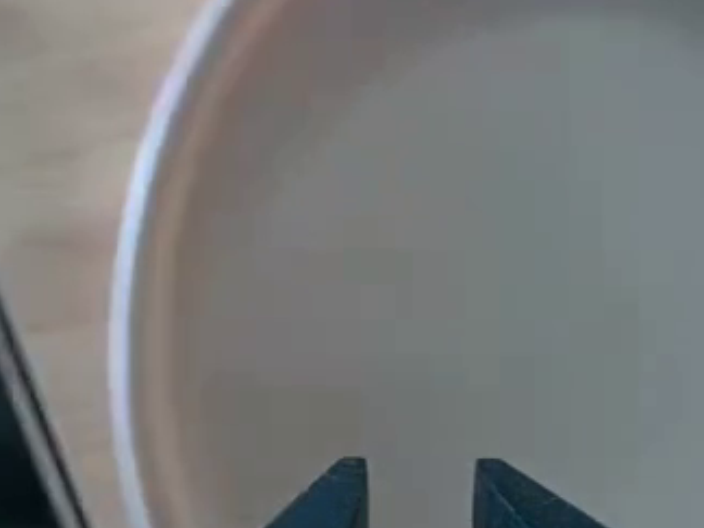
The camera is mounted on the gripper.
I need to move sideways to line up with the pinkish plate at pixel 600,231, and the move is 1.6 inches to the right.
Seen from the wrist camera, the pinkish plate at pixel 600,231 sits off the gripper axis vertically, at 1.2 inches up.
